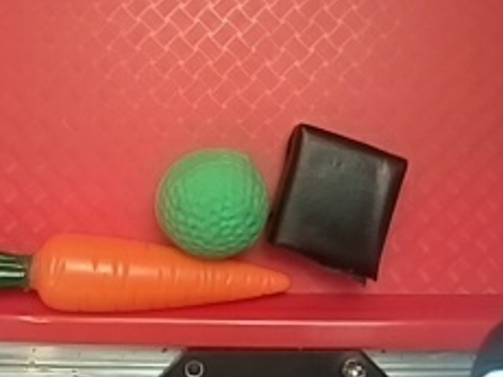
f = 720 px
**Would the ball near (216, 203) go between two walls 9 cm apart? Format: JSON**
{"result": true}

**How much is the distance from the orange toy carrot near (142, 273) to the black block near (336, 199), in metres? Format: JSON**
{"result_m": 0.078}

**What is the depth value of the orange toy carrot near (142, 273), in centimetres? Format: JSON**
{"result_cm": 26.7}

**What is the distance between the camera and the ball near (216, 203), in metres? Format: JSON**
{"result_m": 0.265}

